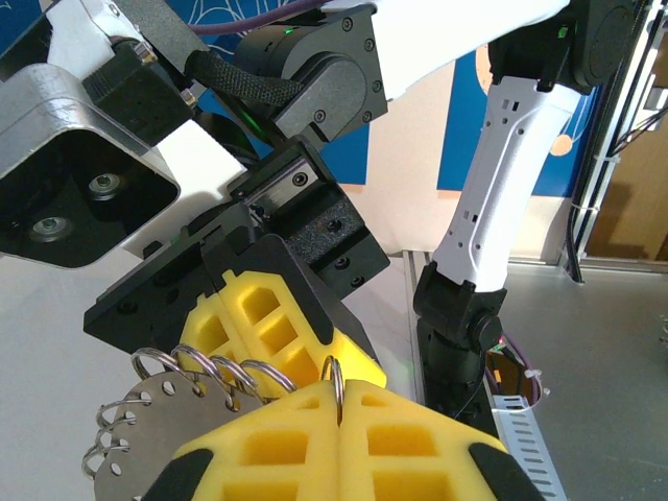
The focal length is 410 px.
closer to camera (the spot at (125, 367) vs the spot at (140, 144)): The spot at (140, 144).
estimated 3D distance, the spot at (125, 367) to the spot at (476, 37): 50.6 cm.
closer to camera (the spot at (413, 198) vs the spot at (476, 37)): The spot at (476, 37).
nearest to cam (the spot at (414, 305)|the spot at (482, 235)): The spot at (482, 235).
